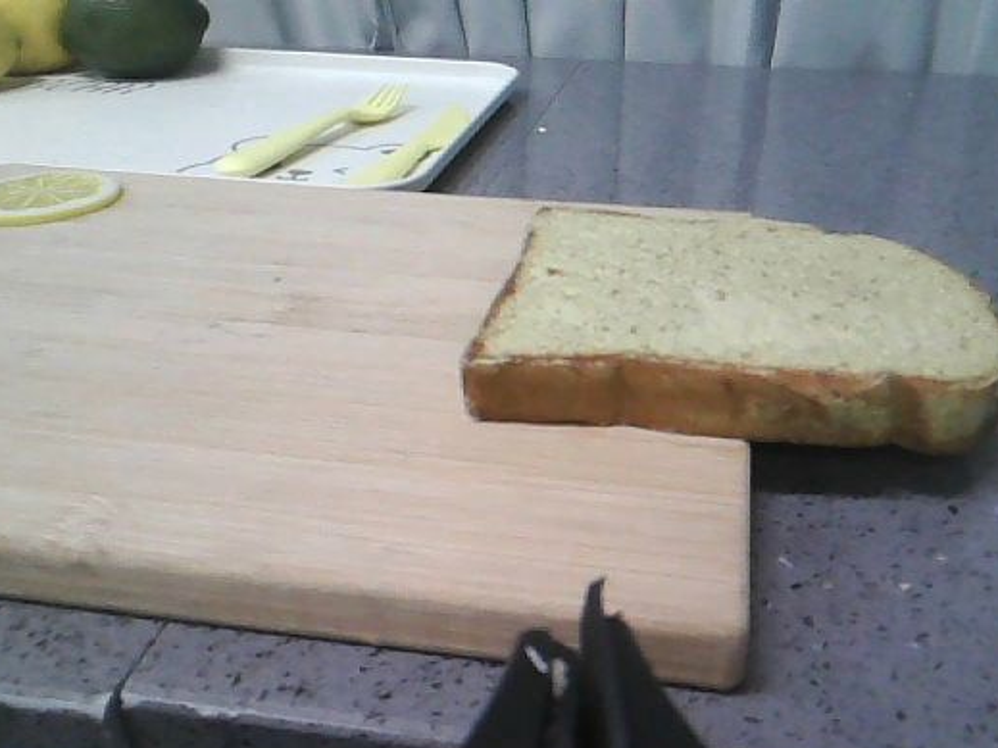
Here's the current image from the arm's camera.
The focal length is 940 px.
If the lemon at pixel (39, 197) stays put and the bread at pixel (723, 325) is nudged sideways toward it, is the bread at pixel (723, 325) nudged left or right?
Left

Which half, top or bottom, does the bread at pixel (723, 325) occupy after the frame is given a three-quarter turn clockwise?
Top

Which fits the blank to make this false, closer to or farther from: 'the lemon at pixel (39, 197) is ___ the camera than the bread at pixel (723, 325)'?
Closer to

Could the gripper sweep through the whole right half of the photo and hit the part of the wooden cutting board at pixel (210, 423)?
No

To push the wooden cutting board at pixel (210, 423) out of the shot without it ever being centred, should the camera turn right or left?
Right

